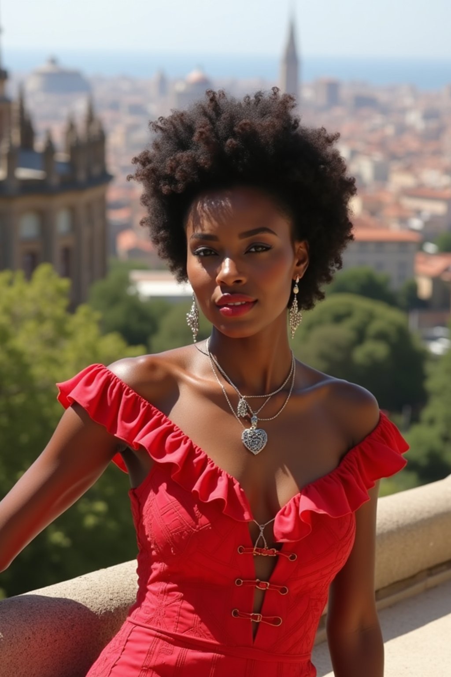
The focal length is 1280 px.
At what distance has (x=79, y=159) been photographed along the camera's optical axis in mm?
48000

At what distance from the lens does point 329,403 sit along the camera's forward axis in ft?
9.71

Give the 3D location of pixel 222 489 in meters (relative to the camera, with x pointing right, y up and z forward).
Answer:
(-0.01, -0.31, 2.67)

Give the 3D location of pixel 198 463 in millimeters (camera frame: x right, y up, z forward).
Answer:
(-56, -264, 2709)

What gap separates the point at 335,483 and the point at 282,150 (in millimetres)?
741

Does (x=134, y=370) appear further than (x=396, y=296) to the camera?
No

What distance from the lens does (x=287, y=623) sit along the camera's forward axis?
275 cm

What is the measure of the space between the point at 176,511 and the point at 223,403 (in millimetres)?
296

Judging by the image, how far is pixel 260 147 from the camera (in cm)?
281

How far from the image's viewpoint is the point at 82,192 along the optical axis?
4756 cm

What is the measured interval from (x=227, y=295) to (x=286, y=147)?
369 millimetres

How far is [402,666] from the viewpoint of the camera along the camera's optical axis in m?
3.75

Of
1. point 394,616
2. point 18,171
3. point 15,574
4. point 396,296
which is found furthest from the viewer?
point 396,296

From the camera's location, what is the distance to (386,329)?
46.8 meters

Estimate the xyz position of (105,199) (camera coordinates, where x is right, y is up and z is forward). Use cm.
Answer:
(-481, 555, 5128)

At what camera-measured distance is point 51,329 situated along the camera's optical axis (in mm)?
24828

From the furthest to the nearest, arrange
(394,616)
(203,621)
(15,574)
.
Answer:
(15,574), (394,616), (203,621)

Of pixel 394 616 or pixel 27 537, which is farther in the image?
pixel 394 616

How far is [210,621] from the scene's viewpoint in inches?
106

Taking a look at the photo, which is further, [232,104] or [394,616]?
[394,616]

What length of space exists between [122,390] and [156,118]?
67 cm

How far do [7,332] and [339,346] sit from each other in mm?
26463

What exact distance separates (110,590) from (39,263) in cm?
4392
